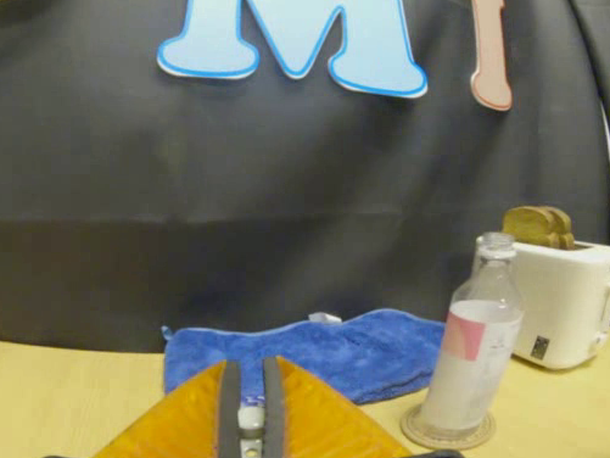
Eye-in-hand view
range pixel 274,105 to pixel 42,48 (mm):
300
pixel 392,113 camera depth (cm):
52
